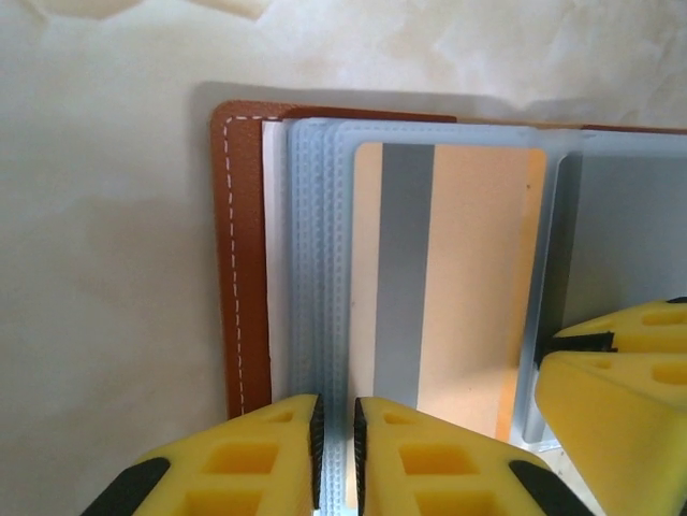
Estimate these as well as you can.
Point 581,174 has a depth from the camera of 11.0 centimetres.
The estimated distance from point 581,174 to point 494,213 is 3.1 centimetres.
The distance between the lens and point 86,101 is 6.9 centimetres.
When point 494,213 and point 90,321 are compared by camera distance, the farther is point 494,213.
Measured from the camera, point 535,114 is 12.0 centimetres away.
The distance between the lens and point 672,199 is 12.5 centimetres.
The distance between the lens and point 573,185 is 11.1 centimetres.
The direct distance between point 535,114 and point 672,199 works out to 5.0 centimetres.
